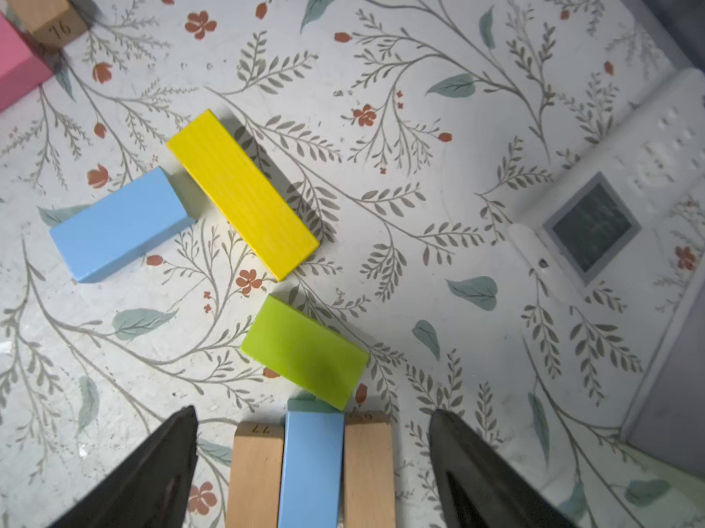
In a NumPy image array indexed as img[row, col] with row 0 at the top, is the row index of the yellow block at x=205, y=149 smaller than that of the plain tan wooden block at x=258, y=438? Yes.
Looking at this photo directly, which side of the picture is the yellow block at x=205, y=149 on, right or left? Left.
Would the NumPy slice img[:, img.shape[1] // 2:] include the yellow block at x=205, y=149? No.
